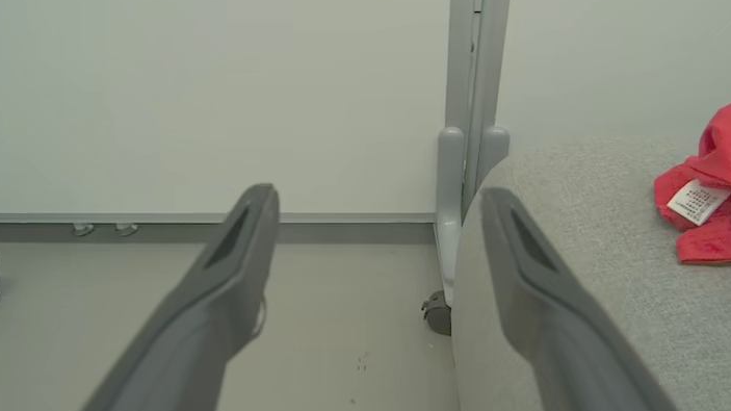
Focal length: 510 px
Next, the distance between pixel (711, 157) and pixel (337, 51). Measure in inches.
~20.1 inches
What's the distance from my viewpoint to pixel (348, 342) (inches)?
The camera is 29.1 inches from pixel (348, 342).
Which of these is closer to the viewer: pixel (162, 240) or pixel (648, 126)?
Pixel (648, 126) is closer to the camera.
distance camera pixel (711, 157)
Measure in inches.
The depth is 12.8 inches.
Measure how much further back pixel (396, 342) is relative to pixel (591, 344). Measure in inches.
Estimated 25.9 inches.
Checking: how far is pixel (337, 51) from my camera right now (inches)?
Looks like 28.3 inches.
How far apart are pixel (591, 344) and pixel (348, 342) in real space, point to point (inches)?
27.0 inches or so.
